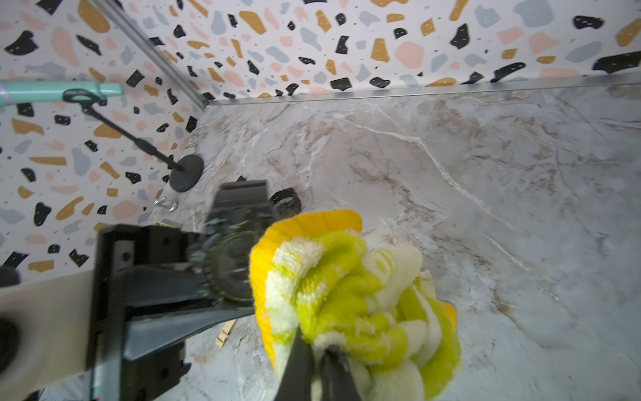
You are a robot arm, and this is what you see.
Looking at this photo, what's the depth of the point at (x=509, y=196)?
That's 37.3 centimetres.
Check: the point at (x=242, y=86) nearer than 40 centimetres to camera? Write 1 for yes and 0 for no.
0
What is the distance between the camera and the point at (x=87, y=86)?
It's 41.8 centimetres away.
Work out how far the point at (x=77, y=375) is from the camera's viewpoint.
It's roughly 11.8 centimetres from the lens.
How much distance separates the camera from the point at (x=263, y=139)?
62.0 centimetres.
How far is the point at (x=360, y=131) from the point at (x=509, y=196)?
My estimate is 29.6 centimetres.
